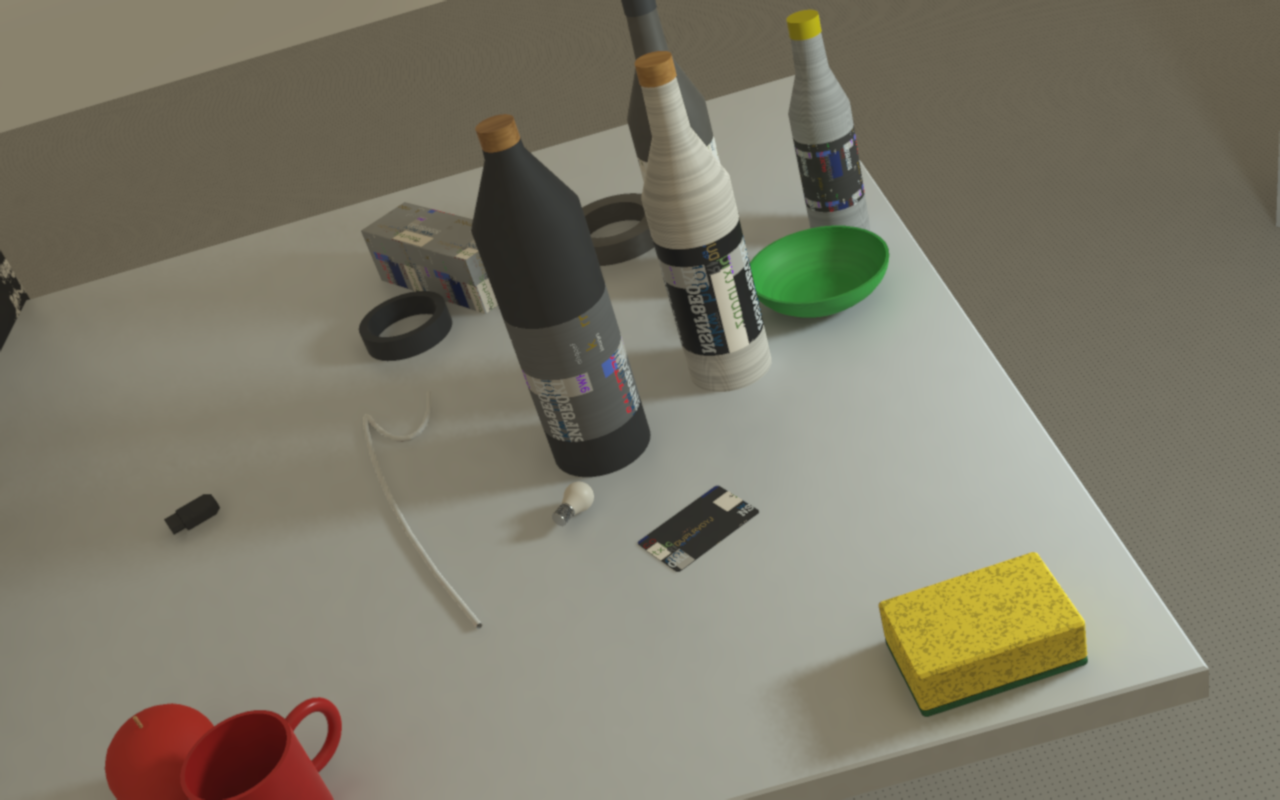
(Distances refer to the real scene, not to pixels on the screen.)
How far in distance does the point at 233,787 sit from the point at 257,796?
8.3 centimetres

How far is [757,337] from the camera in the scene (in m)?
1.158

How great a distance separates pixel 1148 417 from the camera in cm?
232.6

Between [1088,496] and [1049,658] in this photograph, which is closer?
[1049,658]

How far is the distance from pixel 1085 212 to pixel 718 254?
6.744 feet

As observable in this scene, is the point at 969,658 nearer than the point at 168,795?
Yes

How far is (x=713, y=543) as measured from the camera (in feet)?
3.333

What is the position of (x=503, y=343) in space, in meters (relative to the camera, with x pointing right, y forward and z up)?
(-0.139, 1.334, 0.057)

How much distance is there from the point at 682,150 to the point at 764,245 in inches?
12.71

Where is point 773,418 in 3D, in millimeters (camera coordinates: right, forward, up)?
(114, 1125, -16)

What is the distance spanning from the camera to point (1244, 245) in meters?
2.666

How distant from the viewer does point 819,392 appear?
1.138 metres

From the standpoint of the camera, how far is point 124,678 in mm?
1061

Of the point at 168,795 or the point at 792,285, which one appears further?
the point at 792,285

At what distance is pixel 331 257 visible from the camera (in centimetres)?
159.5

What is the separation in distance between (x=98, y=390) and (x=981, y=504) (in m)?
0.992

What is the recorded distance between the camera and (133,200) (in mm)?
4403
